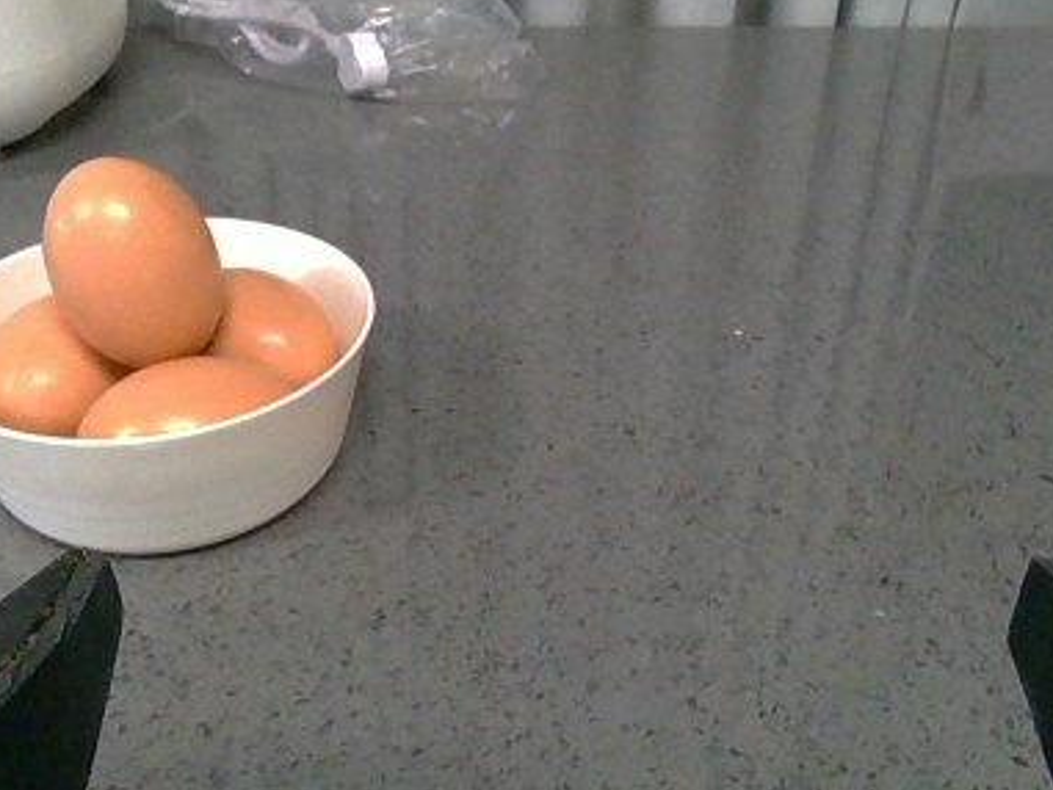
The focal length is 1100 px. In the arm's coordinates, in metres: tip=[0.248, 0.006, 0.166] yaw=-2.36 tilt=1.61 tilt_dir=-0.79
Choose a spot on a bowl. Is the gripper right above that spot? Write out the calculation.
Bowl: pixel (167, 479)
Going straight down, the gripper lands: below the picture
Error right in the picture: about -0.078 m
Error up in the picture: about 0.129 m
Picture right, in the arm's axes = (cos(yaw), sin(yaw)) = (cos(-2.36), sin(-2.36)) = (-0.710, -0.704)
Picture up, in the arm's axes = (-sin(yaw), cos(yaw)) = (0.704, -0.710)
Move = error right * picture right + error up * picture up = -0.078 * (-0.710, -0.704) + 0.129 * (0.704, -0.710) = (0.146, -0.037) m
Target = tip + move = (0.248, 0.006) + (0.146, -0.037) = (0.394, -0.031) m
Length of the move = sqrt(0.146^2 + (-0.037)^2) = 0.151 m
Lined up (within 0.02 m)? 0.151 >= 0.02, so no
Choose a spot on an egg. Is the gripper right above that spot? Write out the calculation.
Egg: pixel (134, 258)
Going straight down, the gripper lands: below the picture
Error right in the picture: about -0.090 m
Error up in the picture: about 0.168 m
Picture right, in the arm's axes = (cos(yaw), sin(yaw)) = (cos(-2.36), sin(-2.36)) = (-0.710, -0.704)
Picture up, in the arm's axes = (-sin(yaw), cos(yaw)) = (0.704, -0.710)
Move = error right * picture right + error up * picture up = -0.090 * (-0.710, -0.704) + 0.168 * (0.704, -0.710) = (0.182, -0.056) m
Target = tip + move = (0.248, 0.006) + (0.182, -0.056) = (0.430, -0.050) m
Length of the move = sqrt(0.182^2 + (-0.056)^2) = 0.190 m
Lined up (within 0.02 m)? 0.190 >= 0.02, so no
